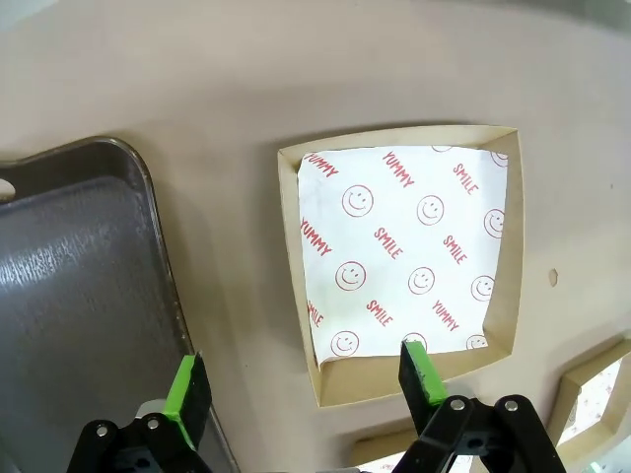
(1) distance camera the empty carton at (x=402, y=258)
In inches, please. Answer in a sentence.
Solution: The camera's distance to the empty carton at (x=402, y=258) comes out to 8.2 inches.
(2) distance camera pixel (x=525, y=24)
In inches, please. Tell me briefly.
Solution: The camera's distance to pixel (x=525, y=24) comes out to 7.3 inches.
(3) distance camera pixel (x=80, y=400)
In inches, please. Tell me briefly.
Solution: The camera's distance to pixel (x=80, y=400) comes out to 8.0 inches.
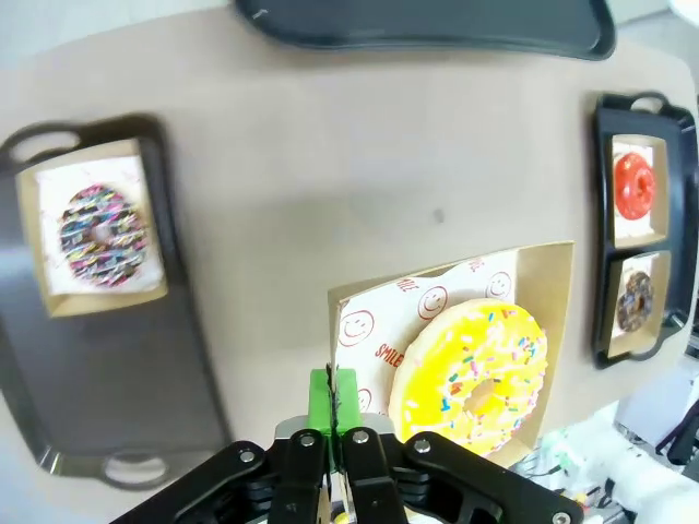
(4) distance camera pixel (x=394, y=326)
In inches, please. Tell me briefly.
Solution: The camera's distance to pixel (x=394, y=326) comes out to 6.4 inches.
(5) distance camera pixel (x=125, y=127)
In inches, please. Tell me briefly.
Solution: The camera's distance to pixel (x=125, y=127) comes out to 12.2 inches.
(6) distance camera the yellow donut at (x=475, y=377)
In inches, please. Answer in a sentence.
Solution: The camera's distance to the yellow donut at (x=475, y=377) comes out to 6.8 inches.
